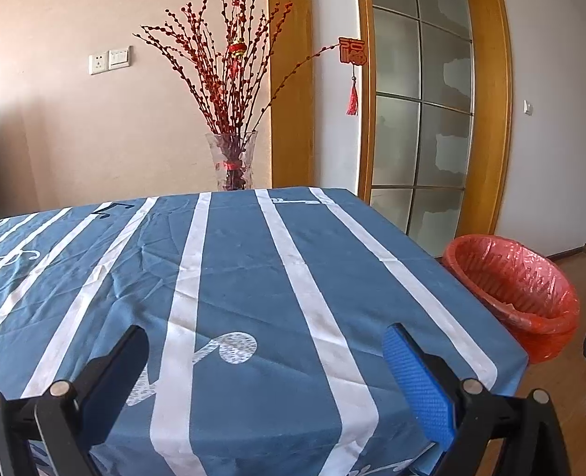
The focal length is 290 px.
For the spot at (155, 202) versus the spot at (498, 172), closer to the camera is the spot at (155, 202).
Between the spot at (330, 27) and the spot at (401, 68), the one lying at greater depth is the spot at (401, 68).
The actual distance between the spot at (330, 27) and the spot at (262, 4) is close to 27.7 cm.
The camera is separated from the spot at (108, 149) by 89.6 cm.
